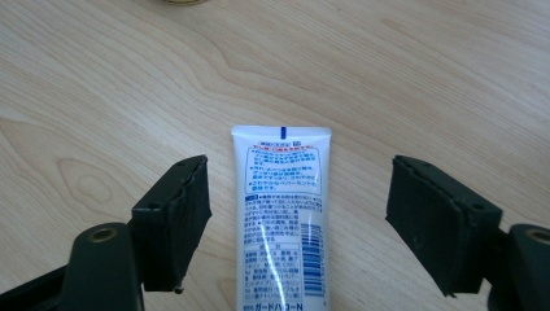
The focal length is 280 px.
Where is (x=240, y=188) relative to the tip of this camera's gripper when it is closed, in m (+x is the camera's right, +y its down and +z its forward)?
(-0.027, 0.011, 0.040)

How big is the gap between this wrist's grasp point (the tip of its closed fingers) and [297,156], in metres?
0.050

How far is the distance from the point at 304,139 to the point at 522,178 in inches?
5.42

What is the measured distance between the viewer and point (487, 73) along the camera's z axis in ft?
0.672

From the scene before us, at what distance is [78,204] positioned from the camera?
0.166 meters

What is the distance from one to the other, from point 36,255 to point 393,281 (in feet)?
0.642

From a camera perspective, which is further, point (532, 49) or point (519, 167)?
point (532, 49)

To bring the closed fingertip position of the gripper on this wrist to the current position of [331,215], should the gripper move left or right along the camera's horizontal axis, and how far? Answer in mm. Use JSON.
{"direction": "right", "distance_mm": 24}

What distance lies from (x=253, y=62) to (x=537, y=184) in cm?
20.0

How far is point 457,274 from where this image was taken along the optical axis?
0.067 m

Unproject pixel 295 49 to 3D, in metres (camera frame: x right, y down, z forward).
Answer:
(0.015, -0.079, 0.212)

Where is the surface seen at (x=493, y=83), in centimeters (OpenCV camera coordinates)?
(15.7, -5.2, 20.1)

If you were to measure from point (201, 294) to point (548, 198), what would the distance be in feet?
0.685

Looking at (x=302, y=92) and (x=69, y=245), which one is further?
(x=302, y=92)

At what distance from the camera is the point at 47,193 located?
0.552 feet

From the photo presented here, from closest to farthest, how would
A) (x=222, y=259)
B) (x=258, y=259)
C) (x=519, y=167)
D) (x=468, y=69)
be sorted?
(x=258, y=259) < (x=222, y=259) < (x=519, y=167) < (x=468, y=69)

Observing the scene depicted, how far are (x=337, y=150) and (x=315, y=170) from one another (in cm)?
3.4

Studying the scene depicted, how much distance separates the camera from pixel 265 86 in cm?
19.9

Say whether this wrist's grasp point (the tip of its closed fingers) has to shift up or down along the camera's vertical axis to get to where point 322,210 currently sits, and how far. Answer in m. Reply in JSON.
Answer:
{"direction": "down", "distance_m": 0.022}

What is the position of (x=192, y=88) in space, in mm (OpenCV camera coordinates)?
(-58, -47, 198)

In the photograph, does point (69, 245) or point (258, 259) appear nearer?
point (258, 259)

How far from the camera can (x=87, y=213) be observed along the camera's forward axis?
0.164 metres

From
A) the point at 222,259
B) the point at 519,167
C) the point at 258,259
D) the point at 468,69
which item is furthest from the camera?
the point at 468,69

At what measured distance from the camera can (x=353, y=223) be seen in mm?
162

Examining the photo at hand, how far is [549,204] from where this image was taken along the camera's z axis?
16.7cm

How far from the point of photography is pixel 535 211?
0.165 metres

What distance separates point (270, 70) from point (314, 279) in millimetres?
143
